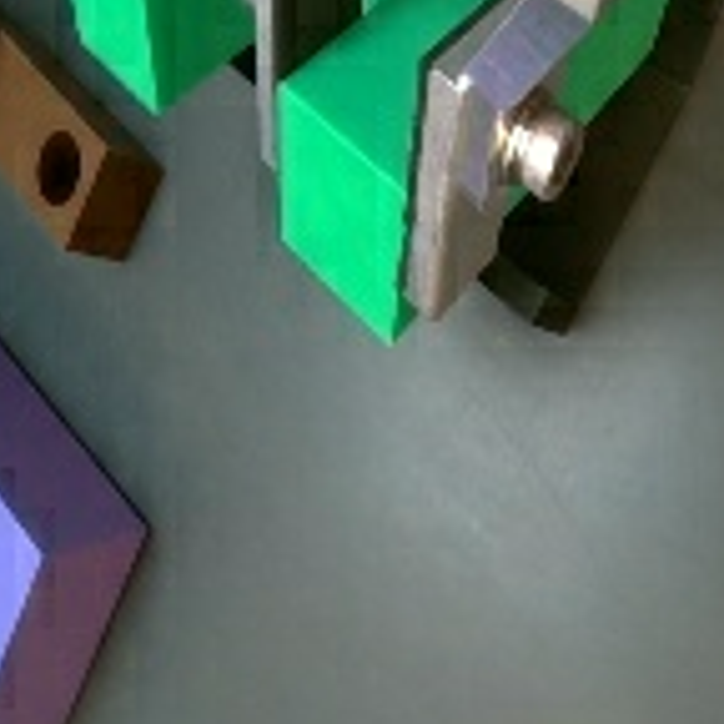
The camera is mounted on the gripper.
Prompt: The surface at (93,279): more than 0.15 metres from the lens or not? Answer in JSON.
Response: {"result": true}

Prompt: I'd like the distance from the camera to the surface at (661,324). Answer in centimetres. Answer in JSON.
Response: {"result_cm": 21.3}

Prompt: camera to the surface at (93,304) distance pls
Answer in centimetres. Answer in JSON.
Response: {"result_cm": 28.7}

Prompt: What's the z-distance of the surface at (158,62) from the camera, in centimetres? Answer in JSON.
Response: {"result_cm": 17.9}

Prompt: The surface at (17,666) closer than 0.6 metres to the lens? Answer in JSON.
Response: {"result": true}

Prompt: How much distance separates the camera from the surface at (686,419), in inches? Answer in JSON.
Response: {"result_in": 8.3}

